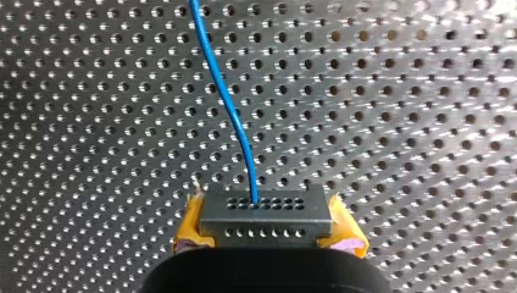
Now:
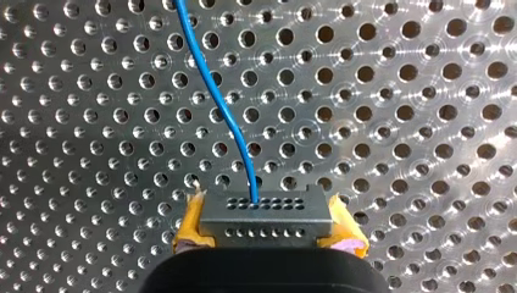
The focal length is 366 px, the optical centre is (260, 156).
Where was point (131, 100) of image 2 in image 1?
[203, 167]
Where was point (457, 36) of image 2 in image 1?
[411, 147]
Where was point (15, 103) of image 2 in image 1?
[123, 162]
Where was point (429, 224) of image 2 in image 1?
[393, 255]
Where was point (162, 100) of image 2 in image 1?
[225, 168]
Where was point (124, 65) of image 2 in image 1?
[202, 145]
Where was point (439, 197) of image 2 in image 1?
[399, 239]
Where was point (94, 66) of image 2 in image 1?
[181, 145]
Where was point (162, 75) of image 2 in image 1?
[226, 153]
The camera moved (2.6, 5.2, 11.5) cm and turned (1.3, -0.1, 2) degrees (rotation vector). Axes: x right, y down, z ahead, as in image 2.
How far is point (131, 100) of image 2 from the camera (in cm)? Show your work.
In image 1: (203, 167)
Lens distortion: small
With the camera's turn undone = (203, 167) rotated by (-1.3, 0.1, -2) degrees = (204, 177)
Parallax in y = 177 − 100 = 77 px
Pixels from centre = 177 − 156 = 21 px
Depth = (focal length × move down − pixels from centre × move ahead) ÷ parallax = (366 × 5.2 − 21 × 11.5) ÷ 77 = (1903.2 − 241.5) ÷ 77 = 1661.7 ÷ 77 = 21.6 cm
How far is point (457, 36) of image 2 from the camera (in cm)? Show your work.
In image 1: (411, 147)
Lens distortion: small
With the camera's turn undone = (411, 147) rotated by (-1.3, 0.1, -2) degrees = (411, 150)
Parallax in y = 150 − 36 = 114 px
Pixels from centre = 150 − 156 = -6 px
Depth = (focal length × move down − pixels from centre × move ahead) ÷ parallax = (366 × 5.2 − (-6) × 11.5) ÷ 114 = (1903.2 − (-69)) ÷ 114 = 1972.2 ÷ 114 = 17.3 cm
